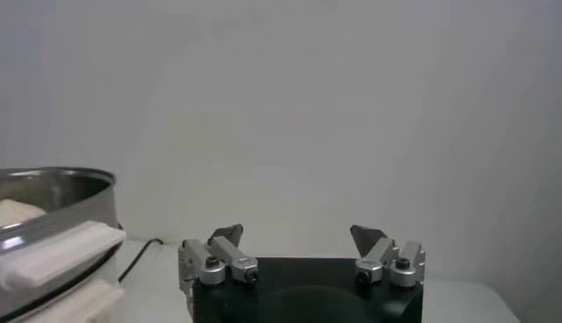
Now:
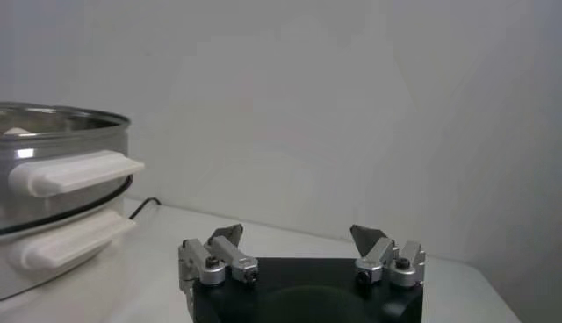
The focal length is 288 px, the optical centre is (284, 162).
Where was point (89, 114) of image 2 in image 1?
[75, 172]
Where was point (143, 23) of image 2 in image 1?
[131, 68]
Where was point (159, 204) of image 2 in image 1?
[162, 243]
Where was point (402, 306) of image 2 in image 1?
on the gripper
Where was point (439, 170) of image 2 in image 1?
[440, 189]
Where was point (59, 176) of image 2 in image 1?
[33, 267]
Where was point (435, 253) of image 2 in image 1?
[446, 272]
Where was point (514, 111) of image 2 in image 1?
[510, 123]
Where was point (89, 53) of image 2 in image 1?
[82, 102]
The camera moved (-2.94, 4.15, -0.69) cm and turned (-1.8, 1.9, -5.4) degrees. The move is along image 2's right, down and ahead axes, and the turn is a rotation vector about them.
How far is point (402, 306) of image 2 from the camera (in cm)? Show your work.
Match in image 1: it moves with the camera, so can't triangulate
Estimated depth ≈ 12.8 cm
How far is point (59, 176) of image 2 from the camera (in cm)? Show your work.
Match in image 1: (33, 267)
Lens distortion: small
Corrected for the turn = (33, 267) rotated by (1.8, -1.9, 5.4) degrees = (10, 235)
Shift in y = 235 - 176 = 59 px
Pixels from centre = 235 - 162 = 73 px
Depth = (focal length * move down - pixels from centre * move ahead) / shift = (288 * 4.15 - 73 * (-0.69)) / 59 = (1195.2 - (-50.37)) / 59 = 1245.57 / 59 = 21.1 cm
